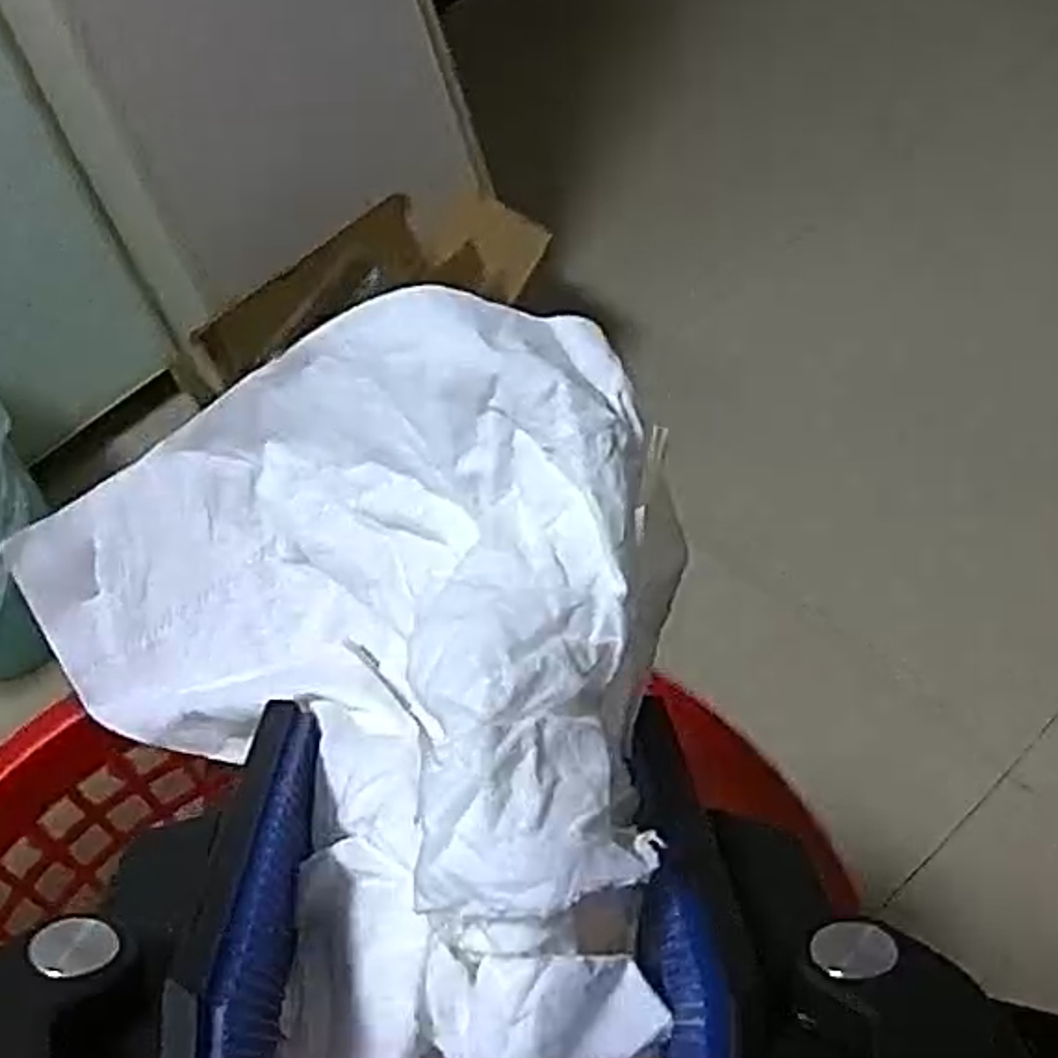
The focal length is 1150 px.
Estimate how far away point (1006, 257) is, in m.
1.178
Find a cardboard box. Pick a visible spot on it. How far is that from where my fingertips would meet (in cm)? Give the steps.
Where the fingertips would meet: at (474, 776), depth ≈ 12.9 cm
Cardboard box: at (479, 249), depth ≈ 108.0 cm
Ahead = object depth - fingertip depth = 108.0 - 12.9 = 95.1 cm
Right of the fingertips ≈ 1.3 cm
Down from the fingertips ≈ -23.8 cm
Total distance = sqrt(ahead^2 + right^2 + down^2) = sqrt(95.1^2 + 1.3^2 + (-23.8)^2) = 98.0 cm
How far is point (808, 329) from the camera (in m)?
1.186
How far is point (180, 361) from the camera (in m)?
1.347
